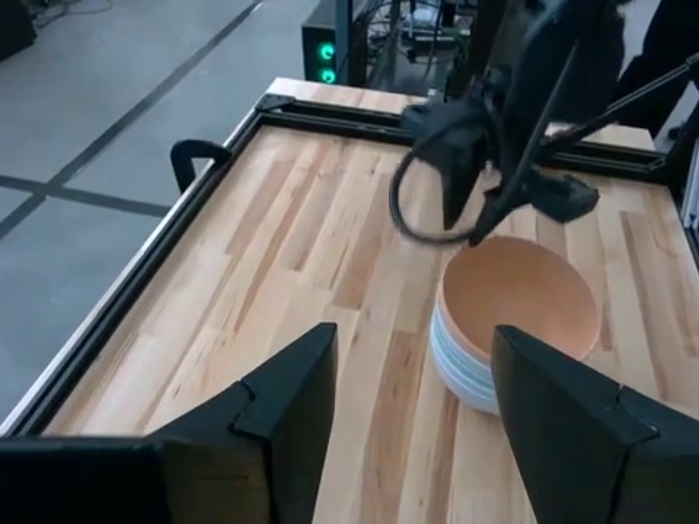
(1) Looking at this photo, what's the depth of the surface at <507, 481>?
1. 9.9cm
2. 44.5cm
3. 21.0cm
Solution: 2.
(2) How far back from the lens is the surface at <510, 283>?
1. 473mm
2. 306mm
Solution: 1.
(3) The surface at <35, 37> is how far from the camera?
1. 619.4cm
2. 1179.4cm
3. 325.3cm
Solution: 3.
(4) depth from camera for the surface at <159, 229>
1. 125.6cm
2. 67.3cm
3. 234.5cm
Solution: 2.
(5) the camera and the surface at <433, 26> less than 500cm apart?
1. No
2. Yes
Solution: 2.
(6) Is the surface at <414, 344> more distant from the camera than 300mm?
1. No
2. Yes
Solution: 2.
